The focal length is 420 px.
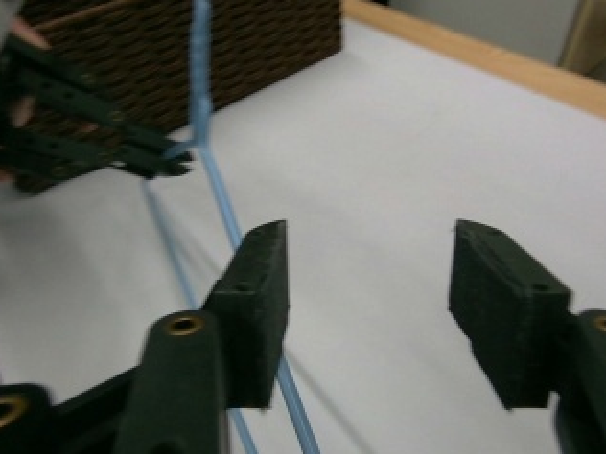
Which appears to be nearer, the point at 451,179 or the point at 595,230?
the point at 595,230

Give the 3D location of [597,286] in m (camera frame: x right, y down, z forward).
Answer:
(0.189, 0.038, 0.252)

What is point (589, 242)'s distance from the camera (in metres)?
0.275

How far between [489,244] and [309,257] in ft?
0.720

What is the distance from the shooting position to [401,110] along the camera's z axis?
408 mm

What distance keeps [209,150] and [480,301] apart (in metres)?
0.352

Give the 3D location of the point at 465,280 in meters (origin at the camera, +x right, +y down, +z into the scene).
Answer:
(0.036, 0.012, 0.090)

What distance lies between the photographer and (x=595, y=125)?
356 mm

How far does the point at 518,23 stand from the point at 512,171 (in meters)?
1.314

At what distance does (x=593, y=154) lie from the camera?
13.05 inches

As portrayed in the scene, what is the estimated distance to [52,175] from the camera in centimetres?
22.8

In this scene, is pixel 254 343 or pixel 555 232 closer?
pixel 254 343

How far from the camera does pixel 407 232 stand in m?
0.303

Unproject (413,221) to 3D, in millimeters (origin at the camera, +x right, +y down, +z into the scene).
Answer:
(84, -4, 310)

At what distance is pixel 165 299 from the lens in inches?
11.54

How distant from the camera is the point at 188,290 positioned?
29.5 cm

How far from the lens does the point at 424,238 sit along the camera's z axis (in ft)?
0.976

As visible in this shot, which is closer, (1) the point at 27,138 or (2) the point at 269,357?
(2) the point at 269,357

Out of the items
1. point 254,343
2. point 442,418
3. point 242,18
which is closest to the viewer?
point 254,343

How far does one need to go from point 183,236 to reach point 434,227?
7.55 inches

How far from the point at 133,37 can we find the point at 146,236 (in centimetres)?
16.8

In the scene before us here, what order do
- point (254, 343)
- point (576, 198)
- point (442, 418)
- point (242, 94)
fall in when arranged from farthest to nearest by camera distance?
point (242, 94) → point (576, 198) → point (442, 418) → point (254, 343)

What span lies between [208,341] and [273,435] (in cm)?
18.3
